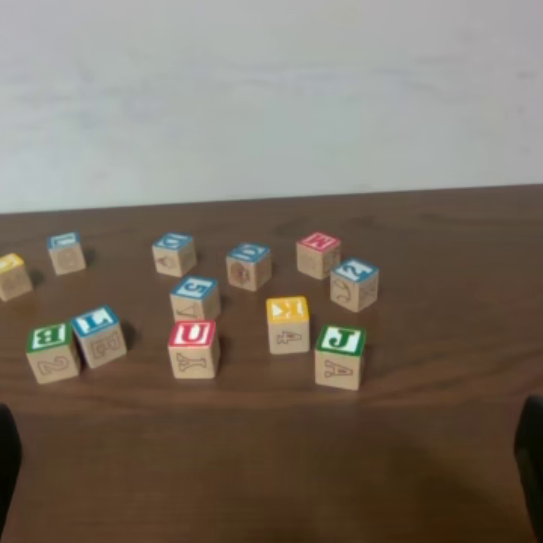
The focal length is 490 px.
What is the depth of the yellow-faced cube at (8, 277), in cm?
45.4
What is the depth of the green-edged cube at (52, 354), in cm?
35.6
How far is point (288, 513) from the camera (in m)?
0.256
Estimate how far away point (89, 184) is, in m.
0.627
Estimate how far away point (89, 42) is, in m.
0.541
